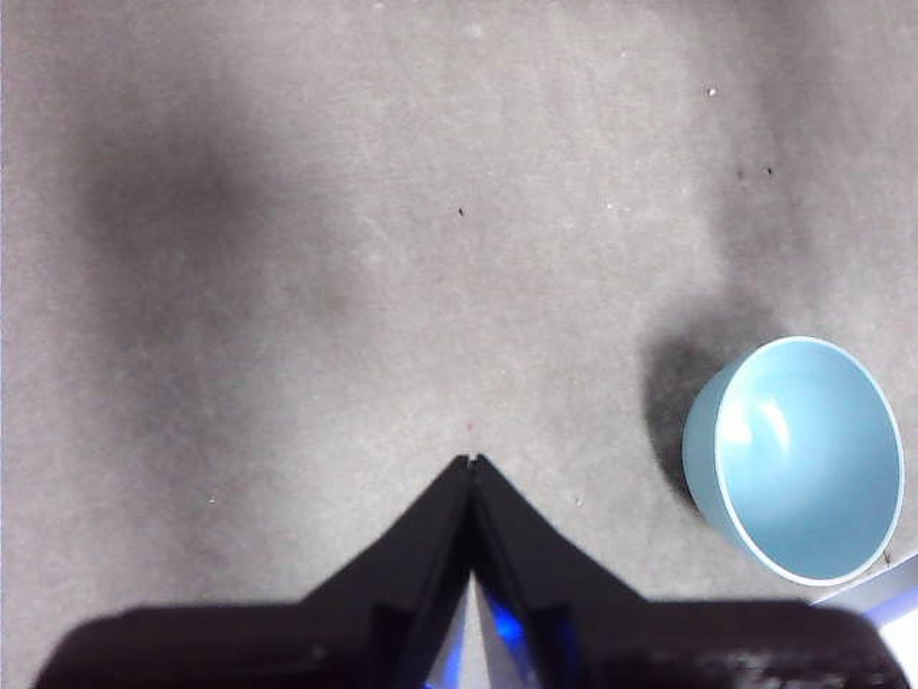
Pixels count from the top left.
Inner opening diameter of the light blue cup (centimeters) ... 10.8
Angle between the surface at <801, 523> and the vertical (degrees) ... 32
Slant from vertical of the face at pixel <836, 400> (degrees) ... 22
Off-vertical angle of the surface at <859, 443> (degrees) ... 24
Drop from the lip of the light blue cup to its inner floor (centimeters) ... 5.5
